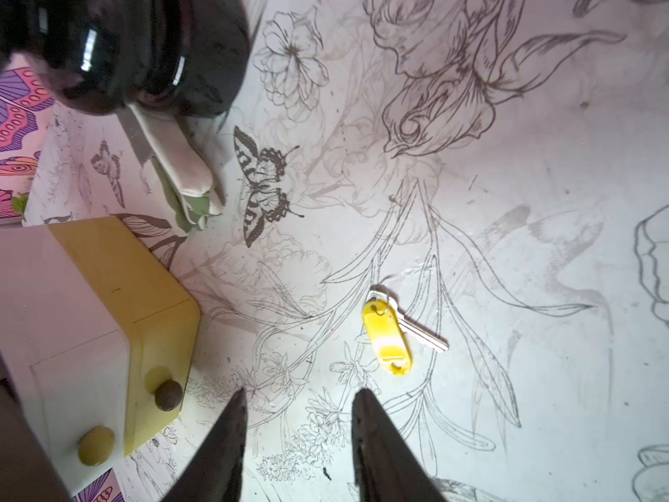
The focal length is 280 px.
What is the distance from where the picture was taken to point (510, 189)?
14.5 centimetres

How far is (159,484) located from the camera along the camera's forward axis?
473 mm

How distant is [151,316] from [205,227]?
0.312 feet

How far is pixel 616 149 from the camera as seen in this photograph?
12.7 centimetres

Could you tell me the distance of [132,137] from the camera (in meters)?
0.280

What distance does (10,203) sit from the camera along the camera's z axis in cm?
57.7

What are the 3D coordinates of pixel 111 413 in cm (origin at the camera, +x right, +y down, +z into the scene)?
(-21.1, 14.3, 24.5)

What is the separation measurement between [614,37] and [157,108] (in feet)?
0.811

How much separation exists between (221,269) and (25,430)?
161mm

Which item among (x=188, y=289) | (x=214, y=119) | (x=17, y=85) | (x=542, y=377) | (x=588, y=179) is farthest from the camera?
(x=17, y=85)

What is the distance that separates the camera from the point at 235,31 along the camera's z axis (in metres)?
0.183

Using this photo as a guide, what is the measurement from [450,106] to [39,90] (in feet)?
1.958

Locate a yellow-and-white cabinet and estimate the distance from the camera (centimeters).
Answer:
[94,303], 23.7 centimeters

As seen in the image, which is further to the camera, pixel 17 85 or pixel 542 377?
pixel 17 85

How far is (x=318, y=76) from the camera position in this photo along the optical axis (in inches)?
6.95

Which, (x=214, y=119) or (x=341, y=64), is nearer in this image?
(x=341, y=64)

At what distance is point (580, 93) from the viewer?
128mm

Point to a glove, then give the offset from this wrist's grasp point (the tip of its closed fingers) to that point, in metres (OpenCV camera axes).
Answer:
(176, 148), offset (-0.106, -0.120, 0.099)

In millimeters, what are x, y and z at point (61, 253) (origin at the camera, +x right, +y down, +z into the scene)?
(-287, 2, 264)
